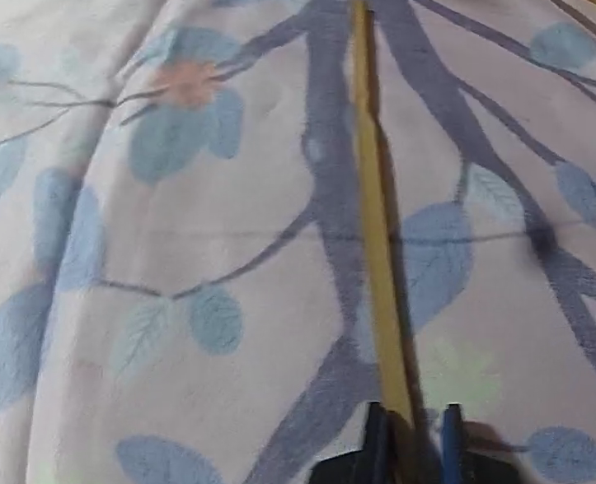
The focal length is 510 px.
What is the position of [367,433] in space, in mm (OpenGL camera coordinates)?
(14, -42, -106)

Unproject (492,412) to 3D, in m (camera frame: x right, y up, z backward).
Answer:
(0.051, -0.046, -0.123)

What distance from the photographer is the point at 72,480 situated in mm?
117

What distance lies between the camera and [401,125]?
17.2 cm

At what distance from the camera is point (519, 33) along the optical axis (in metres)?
0.202

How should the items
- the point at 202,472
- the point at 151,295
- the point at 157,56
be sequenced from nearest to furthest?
the point at 202,472, the point at 151,295, the point at 157,56

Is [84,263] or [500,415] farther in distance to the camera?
[84,263]

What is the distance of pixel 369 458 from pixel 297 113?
0.390 ft

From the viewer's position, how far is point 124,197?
0.158 m

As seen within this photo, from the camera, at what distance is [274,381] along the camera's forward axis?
13.0cm

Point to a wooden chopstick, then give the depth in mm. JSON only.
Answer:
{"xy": [374, 202], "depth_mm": 155}

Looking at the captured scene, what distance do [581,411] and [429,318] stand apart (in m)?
0.053

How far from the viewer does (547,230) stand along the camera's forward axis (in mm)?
151

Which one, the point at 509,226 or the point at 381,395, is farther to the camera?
the point at 509,226

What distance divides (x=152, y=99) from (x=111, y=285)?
2.87 inches

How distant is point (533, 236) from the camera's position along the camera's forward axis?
150 millimetres

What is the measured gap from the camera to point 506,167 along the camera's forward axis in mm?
163

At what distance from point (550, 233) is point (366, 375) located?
0.078m
